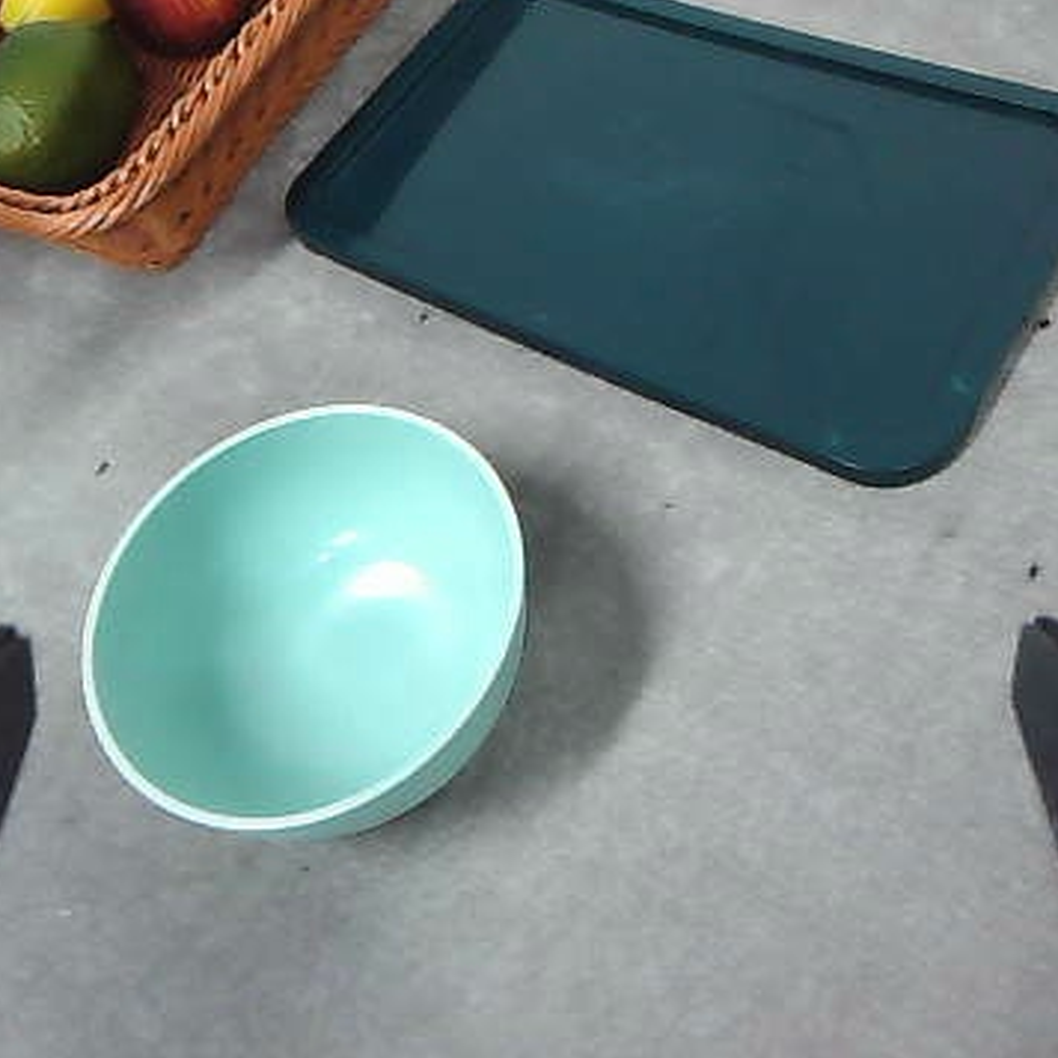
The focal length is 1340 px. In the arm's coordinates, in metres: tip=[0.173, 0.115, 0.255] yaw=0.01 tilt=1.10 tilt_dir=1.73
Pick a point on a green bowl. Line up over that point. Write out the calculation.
Green bowl: at (307, 619)
Going straight down, the gripper lands: below the picture
Gap right in the picture: about -0.128 m
Gap up in the picture: about 0.141 m
Picture right, in the arm's axes = (cos(yaw), sin(yaw)) = (cos(0.01), sin(0.01)) = (1.000, 0.010)
Picture up, in the arm's axes = (-sin(yaw), cos(yaw)) = (-0.010, 1.000)
Move = gap right * picture right + gap up * picture up = -0.128 * (1.000, 0.010) + 0.141 * (-0.010, 1.000) = (-0.129, 0.140) m
New position = tip + move = (0.173, 0.115) + (-0.129, 0.140) = (0.044, 0.255) m
Length of the move = sqrt((-0.129)^2 + 0.140^2) = 0.190 m
Lined up to begin with (within 0.02 m)? 0.190 >= 0.02, so no
